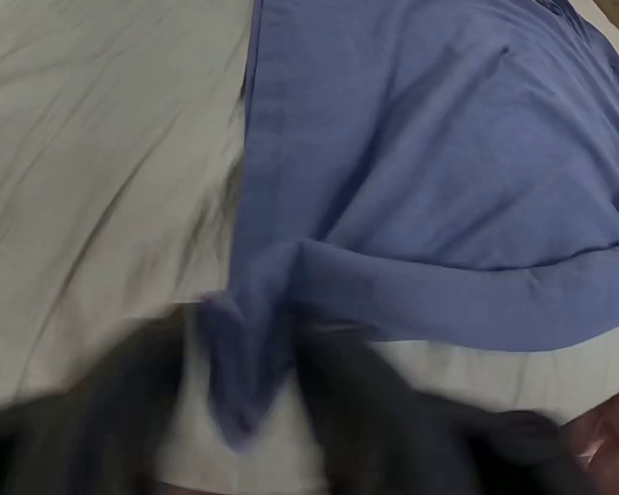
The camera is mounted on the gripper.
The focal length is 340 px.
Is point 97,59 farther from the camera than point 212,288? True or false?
true
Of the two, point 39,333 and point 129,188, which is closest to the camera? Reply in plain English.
Comparing point 39,333 and point 129,188, the smaller distance from the camera belongs to point 39,333.
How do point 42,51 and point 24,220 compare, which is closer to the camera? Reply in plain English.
Comparing point 42,51 and point 24,220, the smaller distance from the camera belongs to point 24,220.
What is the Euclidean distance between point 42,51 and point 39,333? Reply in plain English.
Point 39,333 lies at a distance from point 42,51 of about 217 mm.
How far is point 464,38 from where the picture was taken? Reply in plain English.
Point 464,38 is at a depth of 283 mm.
